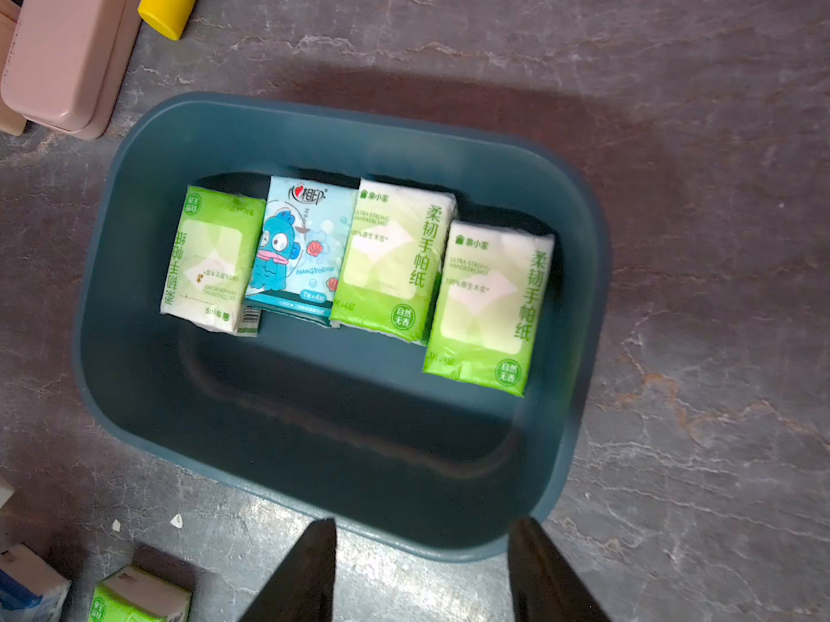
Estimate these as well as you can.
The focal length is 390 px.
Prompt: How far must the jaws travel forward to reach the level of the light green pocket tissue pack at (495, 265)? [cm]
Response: 12.1 centimetres

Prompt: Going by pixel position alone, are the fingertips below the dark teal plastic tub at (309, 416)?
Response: yes

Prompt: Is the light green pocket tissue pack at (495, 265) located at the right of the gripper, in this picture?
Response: yes

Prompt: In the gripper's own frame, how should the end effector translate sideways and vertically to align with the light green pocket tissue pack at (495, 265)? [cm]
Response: 3.7 centimetres to the right; 2.4 centimetres up

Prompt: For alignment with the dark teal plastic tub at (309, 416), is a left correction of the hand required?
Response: yes

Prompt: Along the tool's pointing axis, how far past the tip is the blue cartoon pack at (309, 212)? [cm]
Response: 15.4 centimetres

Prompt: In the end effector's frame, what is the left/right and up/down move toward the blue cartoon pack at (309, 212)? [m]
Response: 0.060 metres to the left; 0.041 metres up

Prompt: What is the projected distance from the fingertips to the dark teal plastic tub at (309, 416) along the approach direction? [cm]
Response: 12.5 centimetres

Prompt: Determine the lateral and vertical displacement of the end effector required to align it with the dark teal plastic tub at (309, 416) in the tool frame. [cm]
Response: 6.6 centimetres to the left; 6.6 centimetres down

